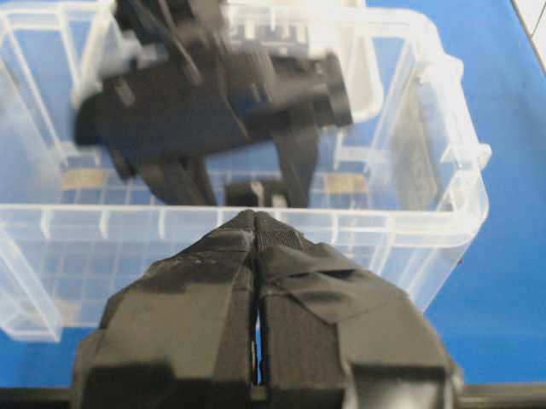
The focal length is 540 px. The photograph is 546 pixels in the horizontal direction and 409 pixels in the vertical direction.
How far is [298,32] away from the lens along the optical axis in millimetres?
386

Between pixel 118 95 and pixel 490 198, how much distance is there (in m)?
0.34

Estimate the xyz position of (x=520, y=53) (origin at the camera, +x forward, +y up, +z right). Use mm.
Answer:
(603, 166, 288)

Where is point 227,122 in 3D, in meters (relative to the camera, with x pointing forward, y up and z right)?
(0.288, 0.042, -0.019)

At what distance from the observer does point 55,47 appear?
38.7cm

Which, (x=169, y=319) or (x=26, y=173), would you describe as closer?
(x=169, y=319)

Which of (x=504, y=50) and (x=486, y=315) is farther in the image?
(x=504, y=50)

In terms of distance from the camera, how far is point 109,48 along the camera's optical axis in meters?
0.40

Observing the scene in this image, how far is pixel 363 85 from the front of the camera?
16.45 inches

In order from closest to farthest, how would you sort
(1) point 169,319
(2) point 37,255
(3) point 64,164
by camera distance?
(1) point 169,319
(2) point 37,255
(3) point 64,164

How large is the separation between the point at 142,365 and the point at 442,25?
2.092 feet

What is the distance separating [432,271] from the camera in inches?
13.14

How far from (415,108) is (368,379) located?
1.082 feet

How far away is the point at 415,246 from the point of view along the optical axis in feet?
0.98

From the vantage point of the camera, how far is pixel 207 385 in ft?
0.24

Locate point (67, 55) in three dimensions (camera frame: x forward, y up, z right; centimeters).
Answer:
(39.3, 10.6, -14.2)

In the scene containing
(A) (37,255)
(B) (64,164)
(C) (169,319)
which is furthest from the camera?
(B) (64,164)

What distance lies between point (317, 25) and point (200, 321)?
0.33 m

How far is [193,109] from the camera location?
283 mm

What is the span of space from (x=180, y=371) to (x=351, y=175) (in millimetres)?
415

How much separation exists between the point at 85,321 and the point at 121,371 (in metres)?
0.35

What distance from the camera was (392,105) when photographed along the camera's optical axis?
0.41 m

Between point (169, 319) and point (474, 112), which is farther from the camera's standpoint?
point (474, 112)
